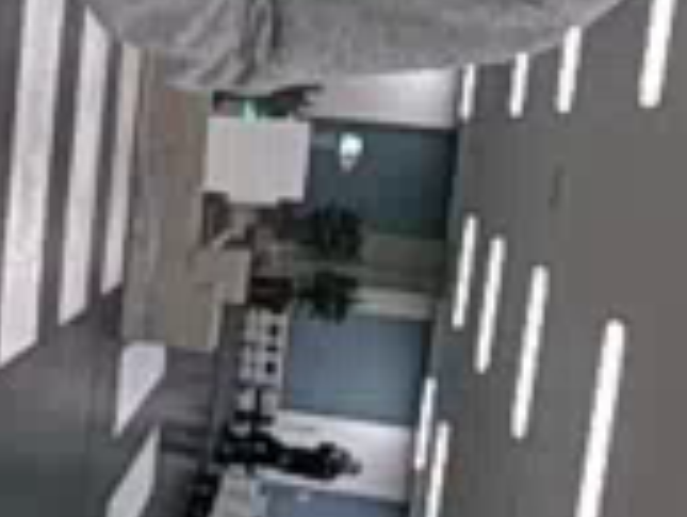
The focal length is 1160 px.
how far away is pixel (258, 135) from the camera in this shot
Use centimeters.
900cm.
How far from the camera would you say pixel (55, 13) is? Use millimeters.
4396mm.
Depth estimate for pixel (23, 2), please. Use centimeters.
393cm.
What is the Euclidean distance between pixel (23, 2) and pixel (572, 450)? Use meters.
4.55m.
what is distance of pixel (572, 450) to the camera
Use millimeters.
7241mm.
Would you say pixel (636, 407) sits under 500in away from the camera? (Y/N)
Y.
